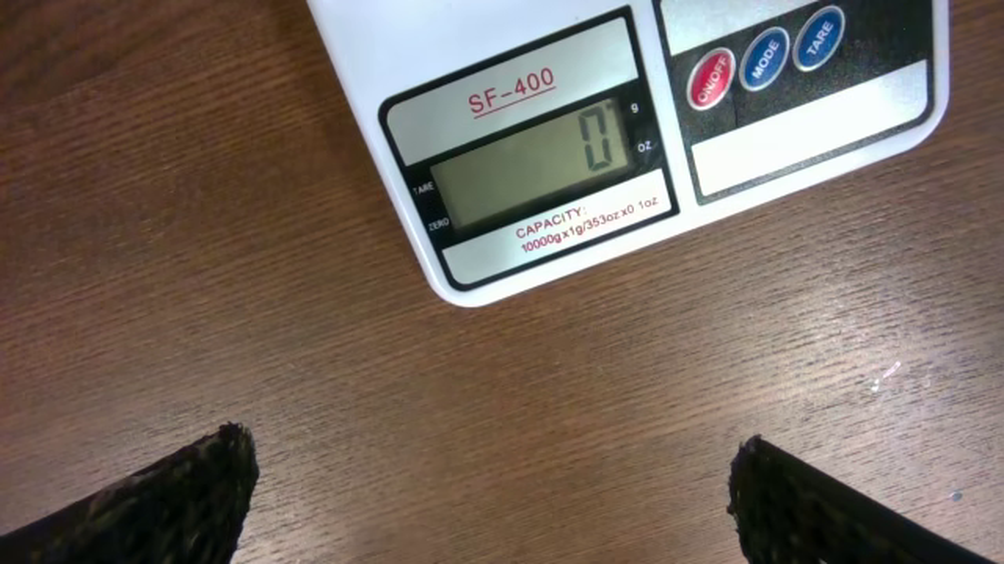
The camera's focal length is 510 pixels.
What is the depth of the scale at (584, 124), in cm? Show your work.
True span ≈ 14.5 cm
Edge pixels: (372, 153), (893, 153)
Span in the image = 893 - 372 = 521 px
Distance from the camera = focal length × true span / span in the image = 510 × 14.5 / 521 = 14.2 cm
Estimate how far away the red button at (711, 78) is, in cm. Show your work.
True span ≈ 1.0 cm
Edge pixels: (694, 70), (728, 87)
Span in the image = √((728 - 694)² + (87 - 70)²) = 38 px
Distance from the camera = focal length × true span / span in the image = 510 × 1.0 / 38 = 13.4 cm
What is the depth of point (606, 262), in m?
0.164
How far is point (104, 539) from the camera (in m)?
0.062
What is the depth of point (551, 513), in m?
0.185
